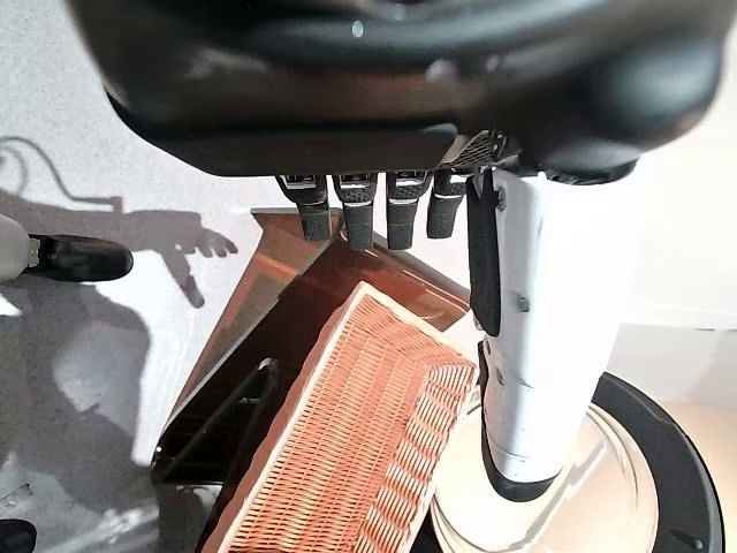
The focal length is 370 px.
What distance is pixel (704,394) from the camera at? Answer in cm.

97.2 cm

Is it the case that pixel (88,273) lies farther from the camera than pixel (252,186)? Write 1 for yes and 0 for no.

0

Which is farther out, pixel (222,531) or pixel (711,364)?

pixel (711,364)

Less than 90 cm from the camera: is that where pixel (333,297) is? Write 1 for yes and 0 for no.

1

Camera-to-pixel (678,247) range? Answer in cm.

132.4 cm

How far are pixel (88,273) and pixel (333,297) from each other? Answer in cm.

34.1 cm

